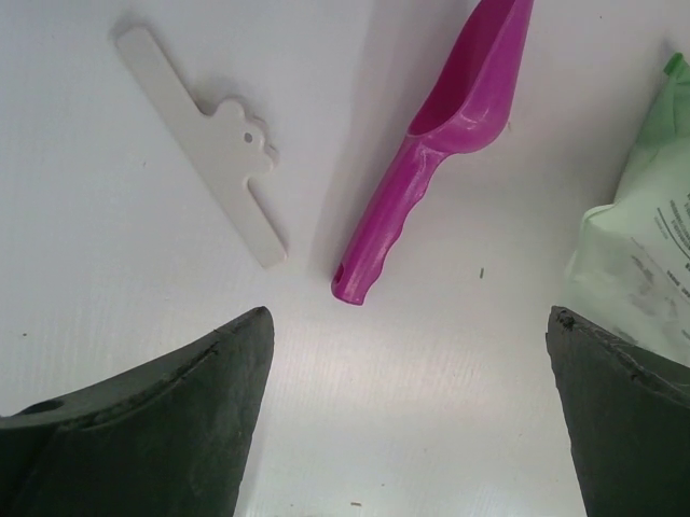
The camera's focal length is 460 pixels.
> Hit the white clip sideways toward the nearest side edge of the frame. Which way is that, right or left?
left
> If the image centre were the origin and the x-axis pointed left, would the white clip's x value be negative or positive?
positive
